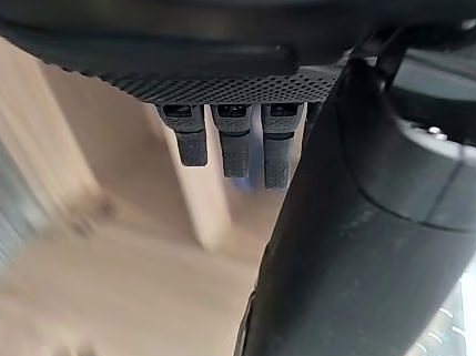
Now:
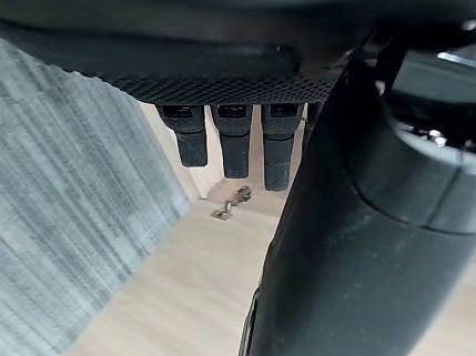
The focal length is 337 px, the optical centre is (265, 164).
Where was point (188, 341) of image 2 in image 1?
out of view
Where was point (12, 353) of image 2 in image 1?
out of view
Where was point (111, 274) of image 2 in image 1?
out of view
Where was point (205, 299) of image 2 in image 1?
[55, 318]
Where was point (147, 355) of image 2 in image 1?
out of view
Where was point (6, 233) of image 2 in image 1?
out of view
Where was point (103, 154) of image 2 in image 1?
out of view
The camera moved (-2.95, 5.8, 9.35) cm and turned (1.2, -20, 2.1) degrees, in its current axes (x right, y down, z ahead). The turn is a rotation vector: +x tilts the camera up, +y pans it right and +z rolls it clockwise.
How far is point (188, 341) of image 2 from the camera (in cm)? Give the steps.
Match in image 1: out of view, so can't triangulate
Depth ~ 49.9 cm
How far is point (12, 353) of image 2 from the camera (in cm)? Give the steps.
Match in image 1: out of view, so can't triangulate
Depth ~ 60.2 cm
